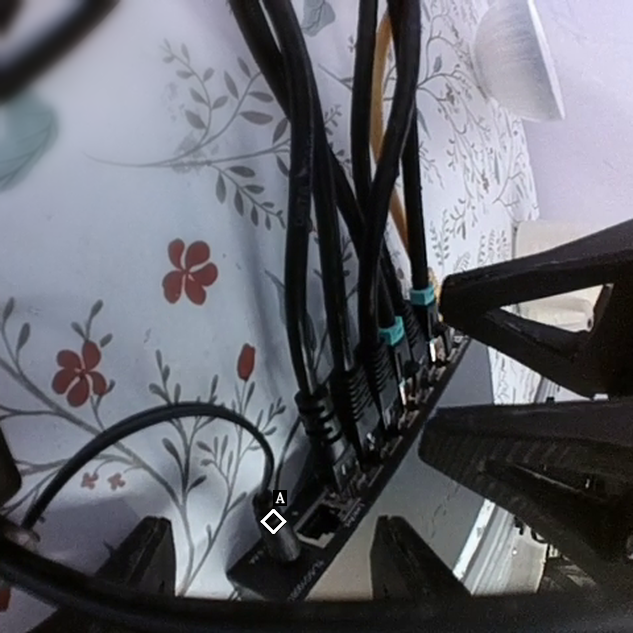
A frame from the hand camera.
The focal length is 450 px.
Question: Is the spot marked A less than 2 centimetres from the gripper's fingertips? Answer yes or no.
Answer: yes

